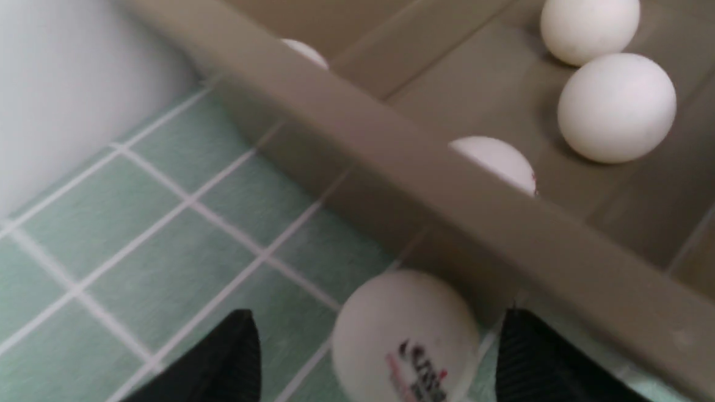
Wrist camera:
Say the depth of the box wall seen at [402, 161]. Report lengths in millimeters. Estimated at 112 mm.
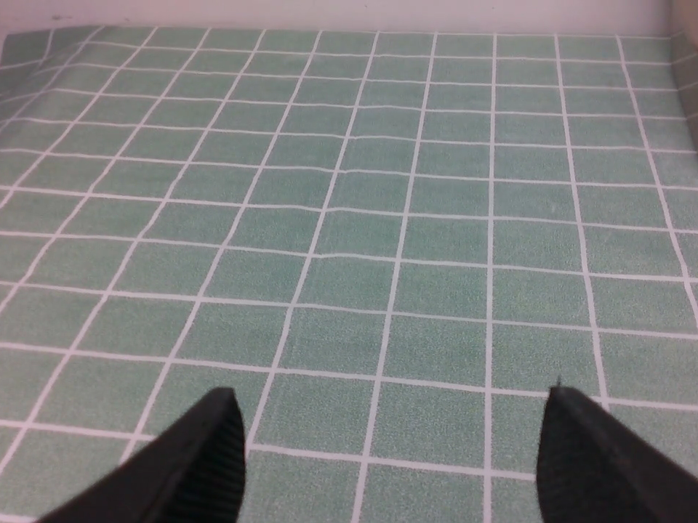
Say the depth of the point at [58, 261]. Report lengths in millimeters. Estimated at 355 mm.
